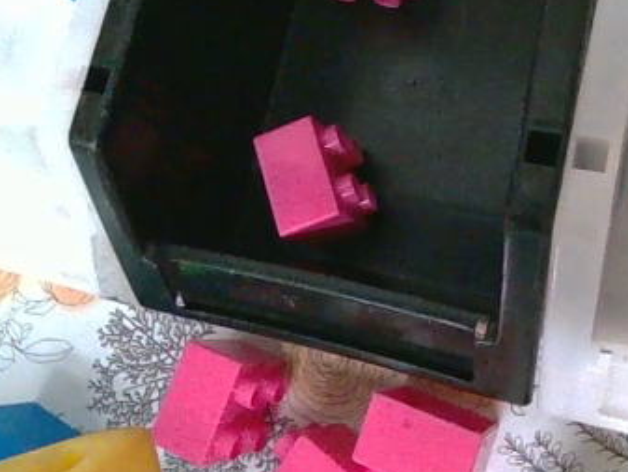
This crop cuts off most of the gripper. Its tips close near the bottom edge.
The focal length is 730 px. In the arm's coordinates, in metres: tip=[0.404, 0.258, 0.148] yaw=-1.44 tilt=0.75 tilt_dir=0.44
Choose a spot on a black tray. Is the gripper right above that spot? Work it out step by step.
Black tray: at (567, 17)
Where the gripper would land: (530, 414)
Error right in the picture ≈ 0.022 m
Error up in the picture ≈ 0.084 m
Picture right, in the arm's axes = (cos(yaw), sin(yaw)) = (cos(-1.44), sin(-1.44)) = (0.130, -0.991)
Picture up, in the arm's axes = (-sin(yaw), cos(yaw)) = (0.991, 0.130)
Move = error right × picture right + error up × picture up = 0.022 × (0.130, -0.991) + 0.084 × (0.991, 0.130) = (0.086, -0.011) m
Target = tip + move = (0.404, 0.258) + (0.086, -0.011) = (0.490, 0.247) m
Length of the move = √(0.086² + (-0.011)²) = 0.087 m
Lined up (within 0.02 m)? 0.087 ≥ 0.02, so no
